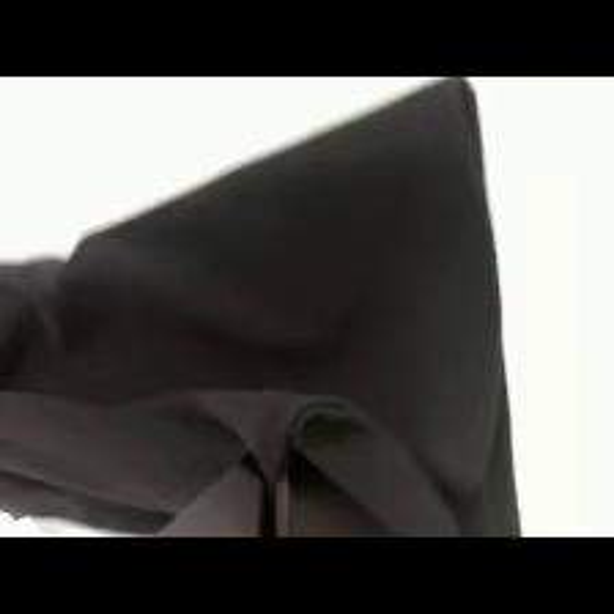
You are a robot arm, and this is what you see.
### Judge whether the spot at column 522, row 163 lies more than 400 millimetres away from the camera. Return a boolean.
False

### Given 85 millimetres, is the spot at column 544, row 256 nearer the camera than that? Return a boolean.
False

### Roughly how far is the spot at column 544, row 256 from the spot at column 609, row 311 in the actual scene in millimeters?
Around 26 millimetres.

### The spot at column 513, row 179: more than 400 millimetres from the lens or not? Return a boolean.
False

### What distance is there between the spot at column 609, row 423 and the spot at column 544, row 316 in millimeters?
Around 41 millimetres.

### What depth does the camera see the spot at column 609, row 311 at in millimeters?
Around 197 millimetres.

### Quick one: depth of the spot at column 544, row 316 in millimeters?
Around 210 millimetres.

